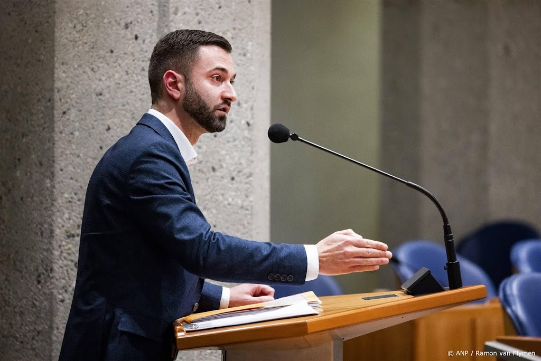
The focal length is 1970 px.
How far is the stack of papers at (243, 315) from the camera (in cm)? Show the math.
Opposite edges: (179, 323), (321, 301)
Actual size ≈ 31.8 cm
Apparent size = √((321 - 179)² + (323 - 301)²) = 144 px
Depth = focal length × actual size / apparent size = 1970 × 31.8 / 144 = 435.0 cm
